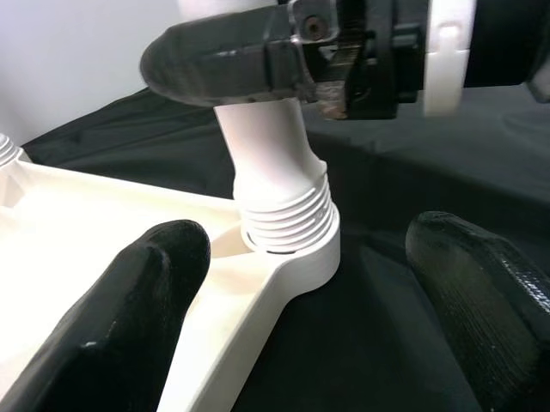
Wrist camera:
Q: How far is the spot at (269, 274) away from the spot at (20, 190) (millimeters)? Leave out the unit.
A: 244
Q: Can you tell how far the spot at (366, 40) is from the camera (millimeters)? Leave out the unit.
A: 98
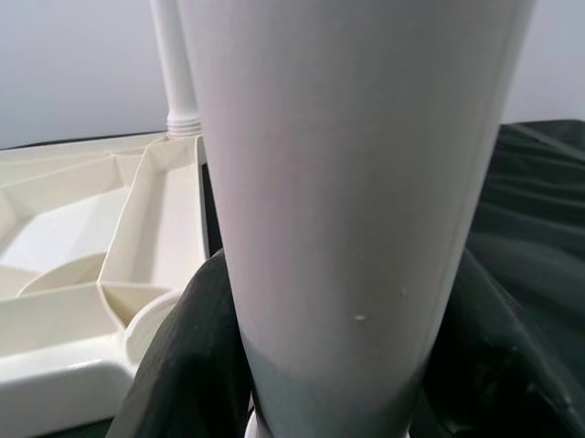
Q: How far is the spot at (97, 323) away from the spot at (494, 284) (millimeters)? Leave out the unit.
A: 175
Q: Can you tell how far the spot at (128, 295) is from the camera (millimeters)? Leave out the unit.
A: 179
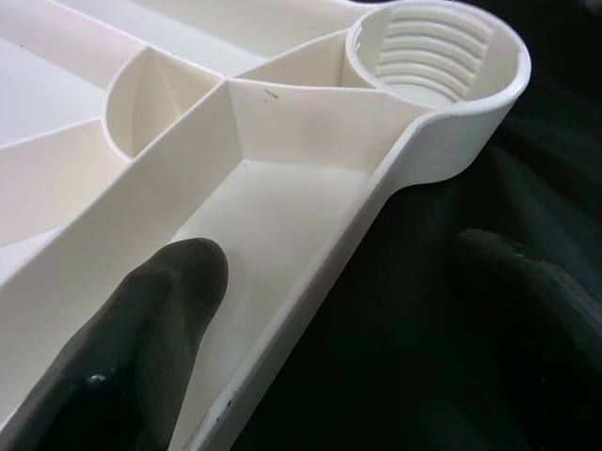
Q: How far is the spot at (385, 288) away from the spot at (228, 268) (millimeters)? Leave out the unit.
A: 43
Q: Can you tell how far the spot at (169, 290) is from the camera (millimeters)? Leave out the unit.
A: 68
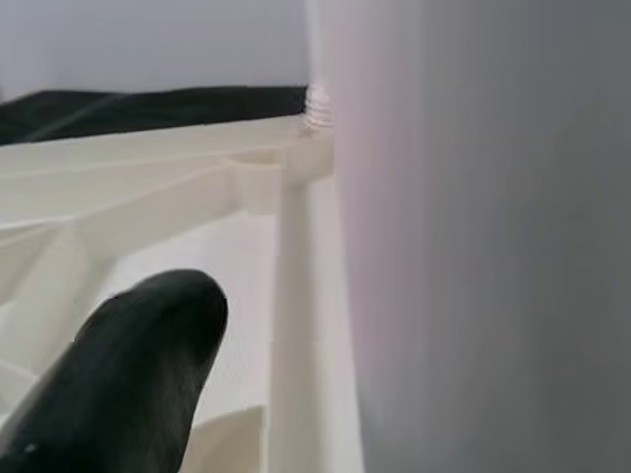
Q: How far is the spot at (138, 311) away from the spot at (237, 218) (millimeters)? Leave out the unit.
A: 226
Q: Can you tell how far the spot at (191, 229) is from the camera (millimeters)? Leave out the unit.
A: 296
